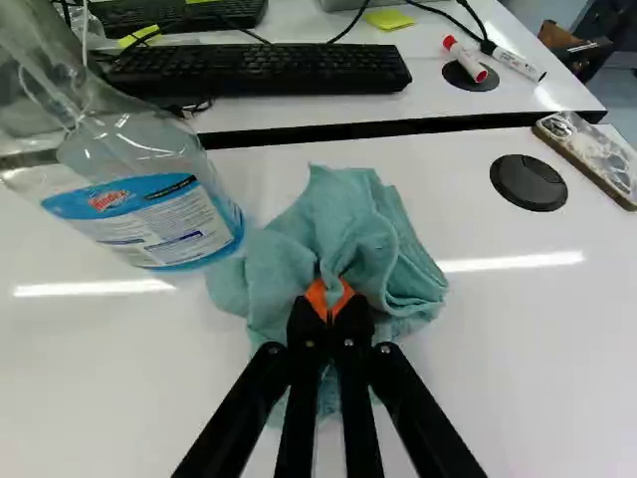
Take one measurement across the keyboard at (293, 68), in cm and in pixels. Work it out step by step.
Physical span ≈ 43.6 cm
Endpoints: (105, 73), (405, 66)
Apparent span = √((405 - 105)² + (73 - 66)²) = 300 px
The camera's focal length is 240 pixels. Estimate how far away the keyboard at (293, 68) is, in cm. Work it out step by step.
Depth = focal length × physical span / apparent span = 240 × 43.6 / 300 = 34.9 cm
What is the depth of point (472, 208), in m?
0.269
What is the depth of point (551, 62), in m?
0.403
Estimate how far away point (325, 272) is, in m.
0.141
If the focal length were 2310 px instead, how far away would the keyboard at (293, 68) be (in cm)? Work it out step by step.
Depth = focal length × physical span / apparent span = 2310 × 43.6 / 300 = 335.7 cm
